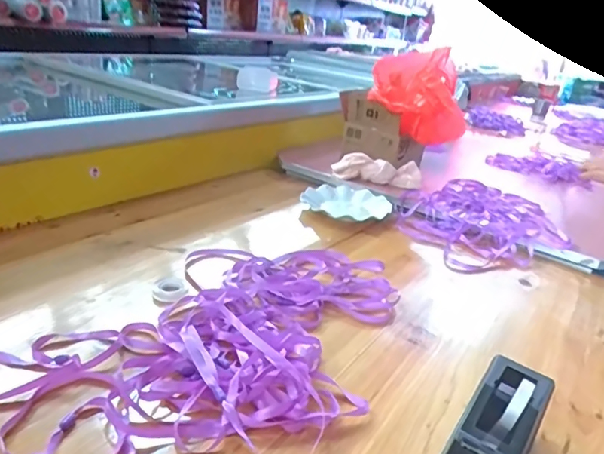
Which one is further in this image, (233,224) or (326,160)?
(326,160)

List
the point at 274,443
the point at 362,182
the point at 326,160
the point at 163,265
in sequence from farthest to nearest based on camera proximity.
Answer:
the point at 326,160
the point at 362,182
the point at 163,265
the point at 274,443

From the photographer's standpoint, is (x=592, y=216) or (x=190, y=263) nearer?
(x=190, y=263)

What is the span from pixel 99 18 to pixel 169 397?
2328 mm

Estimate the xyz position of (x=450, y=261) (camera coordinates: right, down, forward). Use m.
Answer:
(0.261, 0.060, 0.842)

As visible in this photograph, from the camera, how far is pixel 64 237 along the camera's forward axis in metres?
0.752

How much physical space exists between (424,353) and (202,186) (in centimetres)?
65.1

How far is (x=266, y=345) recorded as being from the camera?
52.8 cm

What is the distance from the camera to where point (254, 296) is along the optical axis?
653mm

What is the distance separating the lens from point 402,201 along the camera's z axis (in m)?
1.030

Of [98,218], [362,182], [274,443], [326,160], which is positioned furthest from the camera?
[326,160]

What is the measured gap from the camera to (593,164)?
3.697 ft

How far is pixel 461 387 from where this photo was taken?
53.7cm

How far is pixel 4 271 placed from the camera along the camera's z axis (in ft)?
2.131

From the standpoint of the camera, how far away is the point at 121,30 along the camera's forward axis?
2533mm

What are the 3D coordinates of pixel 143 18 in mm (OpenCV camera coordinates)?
(-869, -1142, 2629)

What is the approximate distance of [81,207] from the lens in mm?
866

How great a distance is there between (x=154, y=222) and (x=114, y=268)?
17.8 cm

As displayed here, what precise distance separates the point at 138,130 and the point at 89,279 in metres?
0.378

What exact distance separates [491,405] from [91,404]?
0.364 metres

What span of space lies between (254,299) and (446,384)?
265mm

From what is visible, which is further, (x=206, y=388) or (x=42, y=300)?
(x=42, y=300)

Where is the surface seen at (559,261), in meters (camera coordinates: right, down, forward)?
(0.472, 0.063, 0.880)
